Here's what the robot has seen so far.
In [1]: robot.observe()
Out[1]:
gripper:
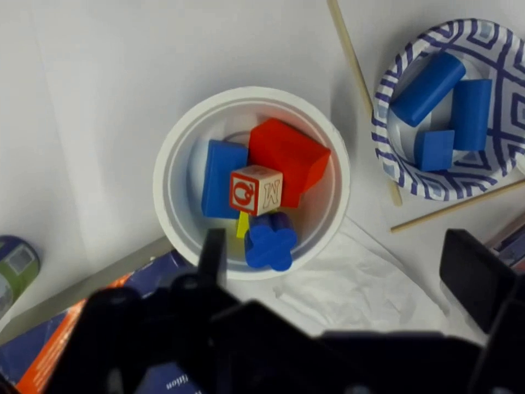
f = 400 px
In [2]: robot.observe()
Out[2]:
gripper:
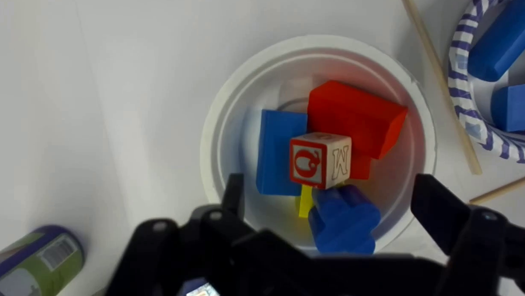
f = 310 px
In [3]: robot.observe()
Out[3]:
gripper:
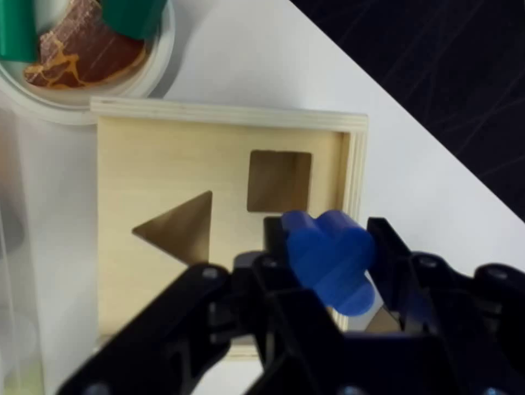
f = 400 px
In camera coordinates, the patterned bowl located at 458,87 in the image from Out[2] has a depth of 22.7 cm.
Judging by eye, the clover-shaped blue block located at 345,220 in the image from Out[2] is 19.0 cm from the camera.
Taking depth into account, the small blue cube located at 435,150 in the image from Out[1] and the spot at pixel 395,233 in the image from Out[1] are 9.4 cm apart.
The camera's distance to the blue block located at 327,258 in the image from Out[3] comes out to 15.9 cm.
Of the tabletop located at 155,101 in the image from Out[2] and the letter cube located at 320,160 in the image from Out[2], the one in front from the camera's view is the letter cube.
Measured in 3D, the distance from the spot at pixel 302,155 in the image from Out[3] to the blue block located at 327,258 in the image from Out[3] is 7.7 cm.
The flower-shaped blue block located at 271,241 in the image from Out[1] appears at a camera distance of 30.9 cm.
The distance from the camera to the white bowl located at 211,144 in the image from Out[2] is 21.1 cm.
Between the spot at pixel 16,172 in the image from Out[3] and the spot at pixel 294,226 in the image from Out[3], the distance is 26.2 cm.
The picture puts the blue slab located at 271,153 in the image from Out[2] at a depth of 23.2 cm.
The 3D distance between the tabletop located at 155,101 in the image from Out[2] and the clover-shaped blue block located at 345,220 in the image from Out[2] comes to 17.5 cm.
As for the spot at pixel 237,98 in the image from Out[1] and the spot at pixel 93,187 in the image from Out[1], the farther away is the spot at pixel 93,187 in the image from Out[1].
